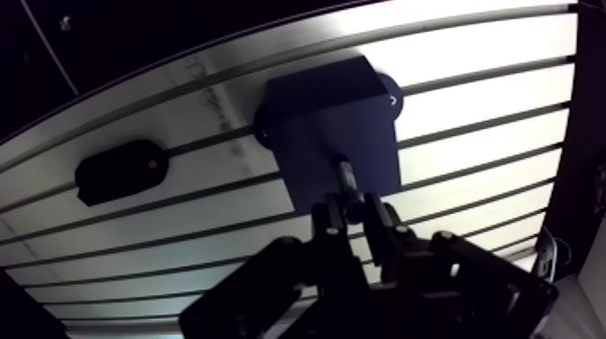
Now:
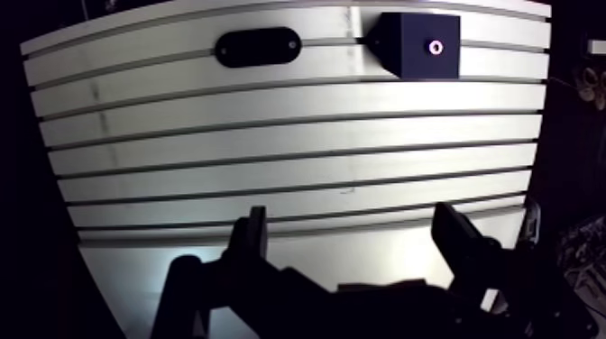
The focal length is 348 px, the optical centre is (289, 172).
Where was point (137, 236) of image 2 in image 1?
[108, 324]
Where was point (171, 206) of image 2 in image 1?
[123, 306]
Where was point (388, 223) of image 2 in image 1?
hidden
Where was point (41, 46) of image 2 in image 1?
out of view
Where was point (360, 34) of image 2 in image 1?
[241, 123]
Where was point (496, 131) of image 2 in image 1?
[491, 186]
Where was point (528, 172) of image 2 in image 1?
[542, 214]
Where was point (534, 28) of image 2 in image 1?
[550, 28]
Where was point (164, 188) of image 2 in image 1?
[109, 294]
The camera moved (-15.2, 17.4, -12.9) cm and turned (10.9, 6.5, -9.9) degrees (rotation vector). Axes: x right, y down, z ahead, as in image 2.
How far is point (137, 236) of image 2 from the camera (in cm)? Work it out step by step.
Match in image 1: (108, 324)
Lens distortion: too large to triangulate
Depth ≈ 52.1 cm
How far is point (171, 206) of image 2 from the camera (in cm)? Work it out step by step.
Match in image 1: (123, 306)
Lens distortion: too large to triangulate
Depth ≈ 49.8 cm
